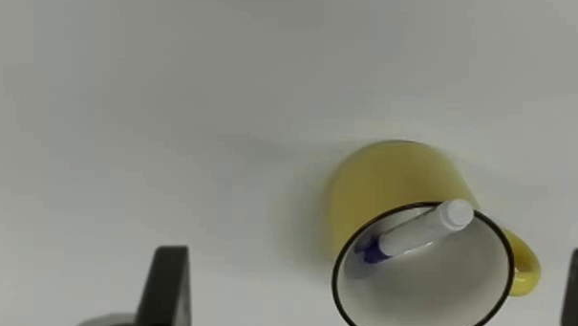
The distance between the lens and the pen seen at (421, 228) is 36.1 cm.
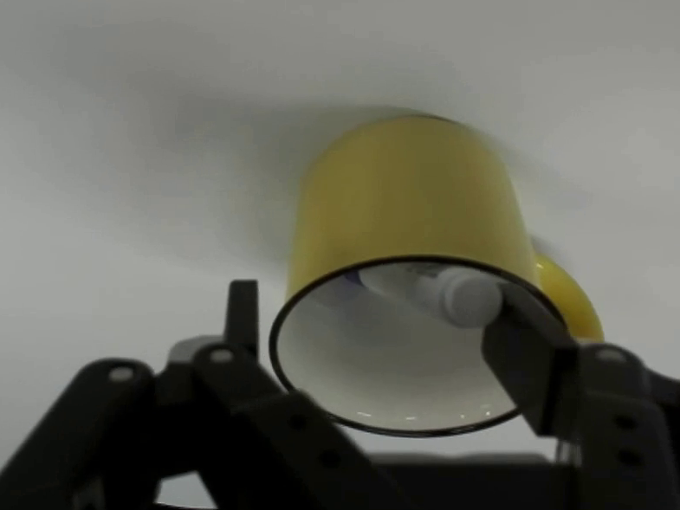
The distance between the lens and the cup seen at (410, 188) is 20.9 cm.
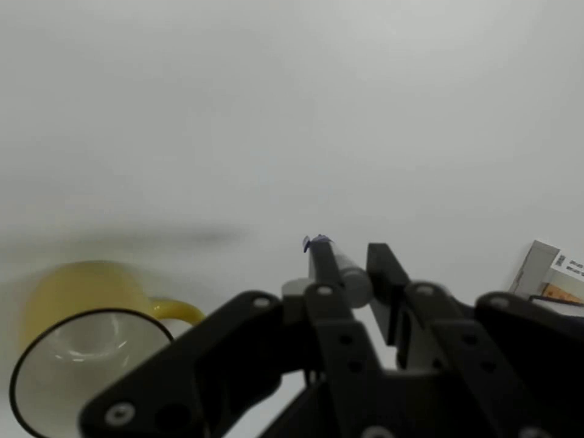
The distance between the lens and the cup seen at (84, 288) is 27.7 cm.
